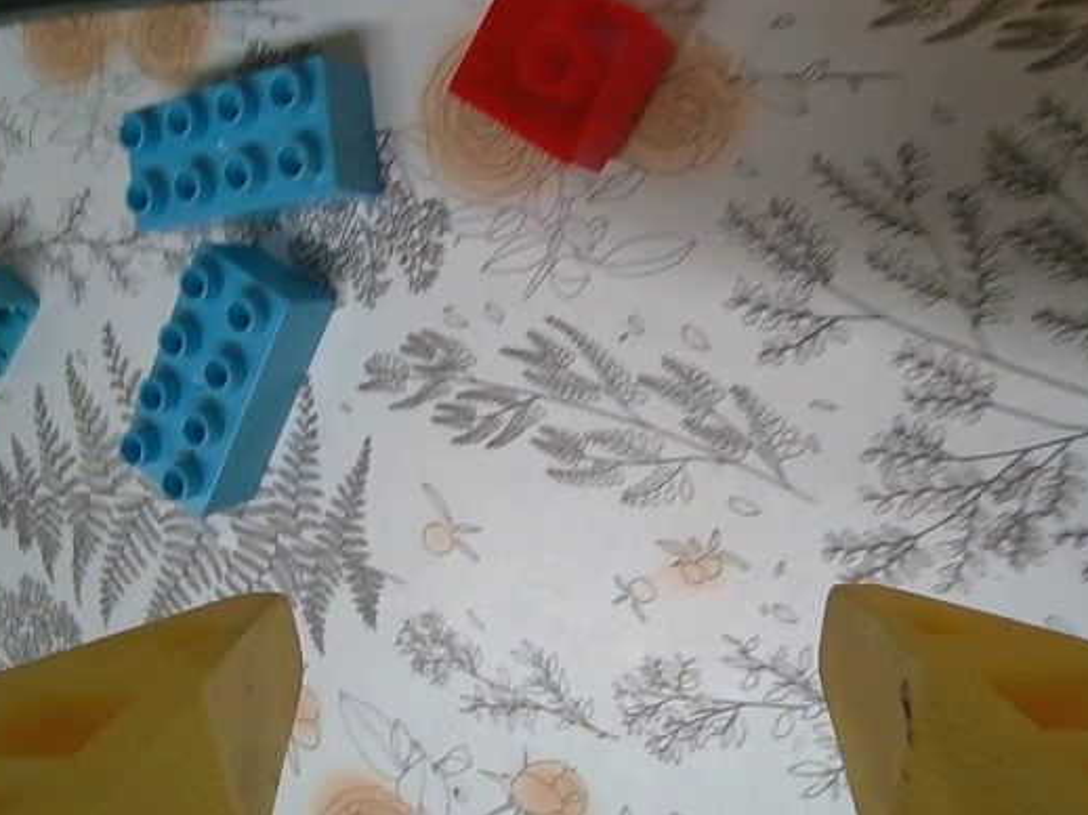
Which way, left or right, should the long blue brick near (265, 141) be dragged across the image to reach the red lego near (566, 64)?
Right.
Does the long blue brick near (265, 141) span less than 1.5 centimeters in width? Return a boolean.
False
